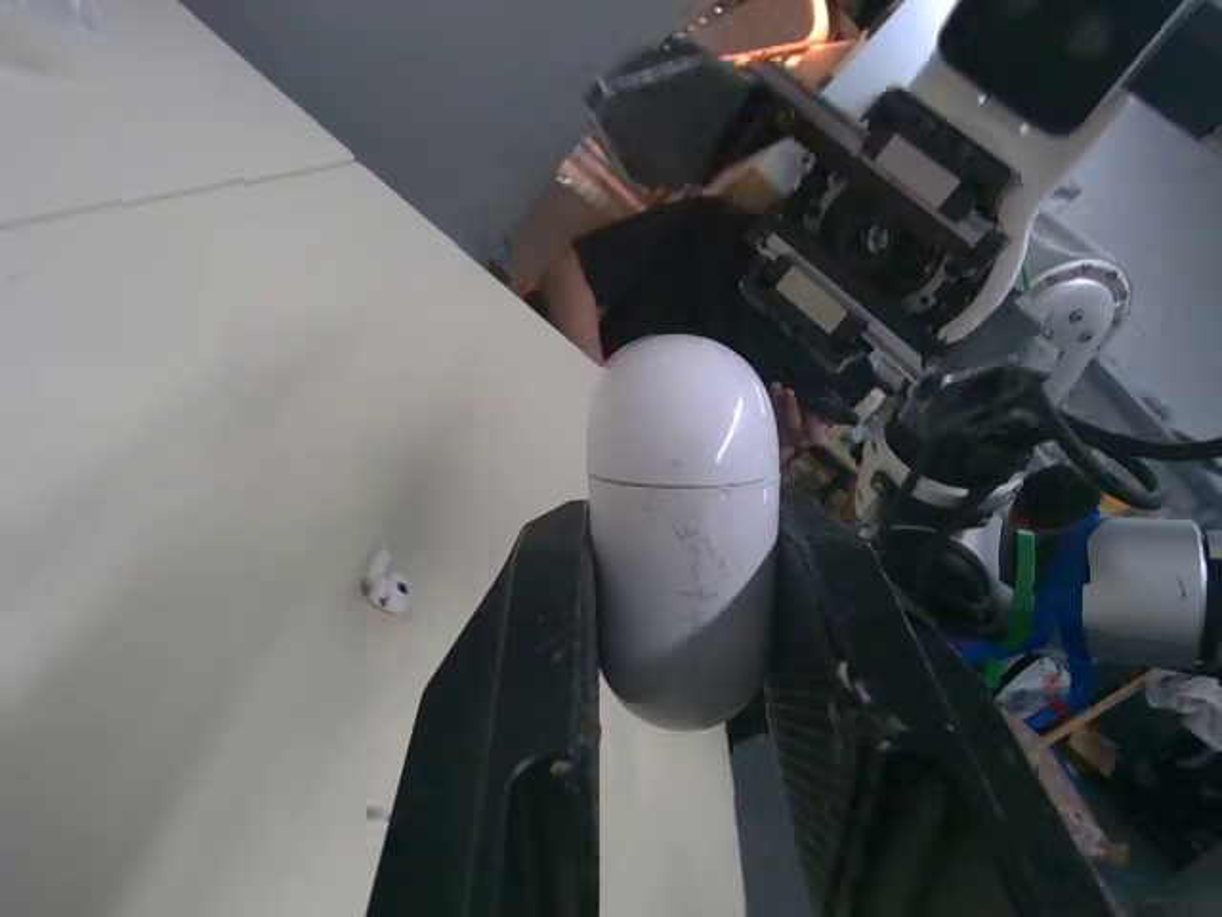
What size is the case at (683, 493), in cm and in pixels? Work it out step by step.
True span ≈ 4.3 cm
Opposite edges: (683, 337), (683, 730)
Span in pixels = 730 - 337 = 393 px
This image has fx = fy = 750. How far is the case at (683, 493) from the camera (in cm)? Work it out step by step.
Distance = focal length · true span / span in pixels = 750 · 4.3 / 393 = 8.2 cm
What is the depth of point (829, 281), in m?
0.169
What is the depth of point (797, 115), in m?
0.158
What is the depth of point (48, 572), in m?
0.186
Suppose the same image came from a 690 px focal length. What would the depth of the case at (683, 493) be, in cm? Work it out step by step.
Distance = focal length · true span / span in pixels = 690 · 4.3 / 393 = 7.5 cm
